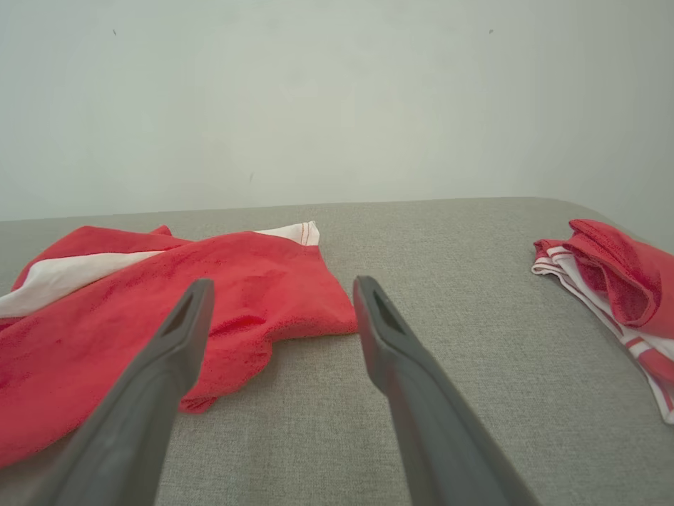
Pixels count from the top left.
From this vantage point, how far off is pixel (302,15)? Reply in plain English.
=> Maybe 544 mm.
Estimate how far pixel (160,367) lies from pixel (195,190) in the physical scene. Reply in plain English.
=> It comes to 646 mm.
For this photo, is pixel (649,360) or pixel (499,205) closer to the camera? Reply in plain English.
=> Pixel (649,360) is closer.
